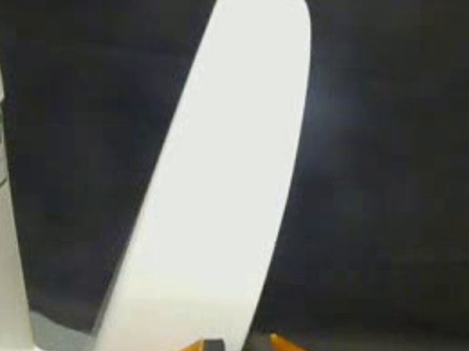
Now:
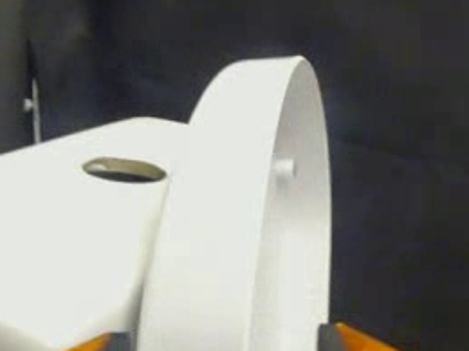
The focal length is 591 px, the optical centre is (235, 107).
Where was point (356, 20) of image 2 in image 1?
out of view
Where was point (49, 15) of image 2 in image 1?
out of view
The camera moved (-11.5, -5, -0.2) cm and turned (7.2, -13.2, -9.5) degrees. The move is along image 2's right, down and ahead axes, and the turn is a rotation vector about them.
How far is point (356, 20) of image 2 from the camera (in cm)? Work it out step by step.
Same point in image 1: out of view, so can't triangulate
Depth ≈ 96.8 cm
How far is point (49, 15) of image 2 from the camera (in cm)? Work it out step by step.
Same point in image 1: out of view, so can't triangulate
Depth ≈ 107.0 cm
